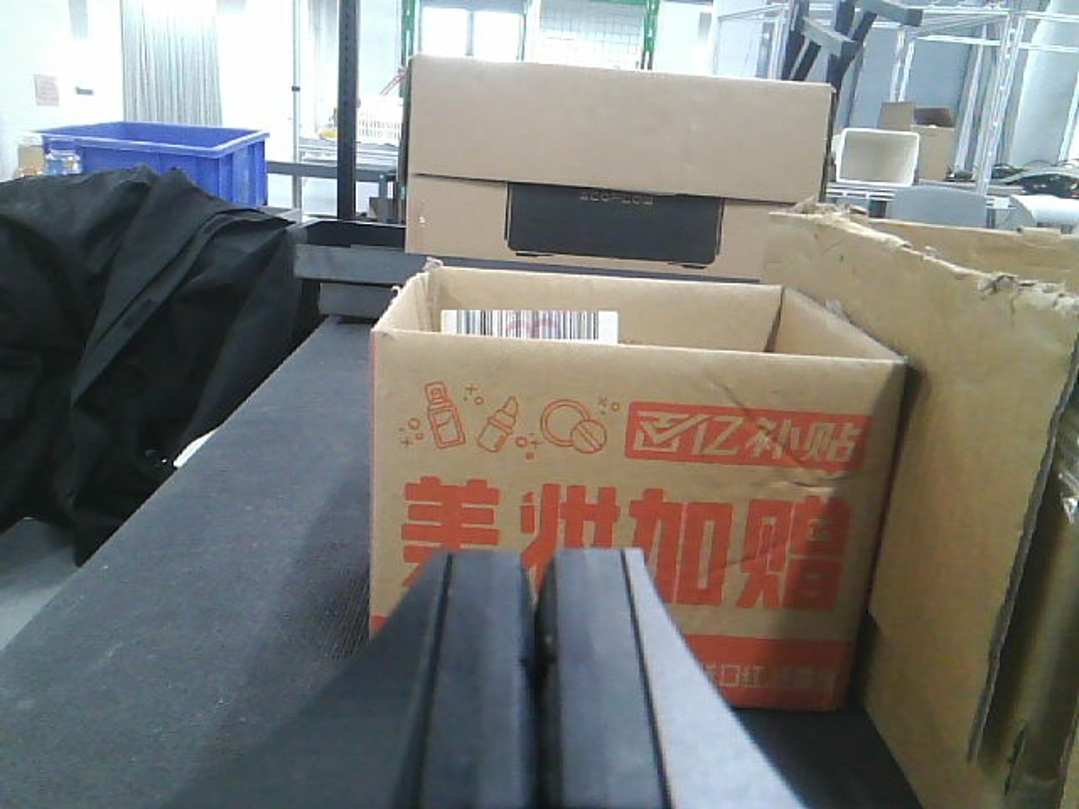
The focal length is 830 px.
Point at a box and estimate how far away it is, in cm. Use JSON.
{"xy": [717, 442], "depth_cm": 31.6}
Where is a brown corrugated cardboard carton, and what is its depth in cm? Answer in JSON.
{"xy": [971, 673], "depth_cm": 26.7}
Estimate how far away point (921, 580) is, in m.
0.30
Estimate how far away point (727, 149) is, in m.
0.90
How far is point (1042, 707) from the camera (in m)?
0.24
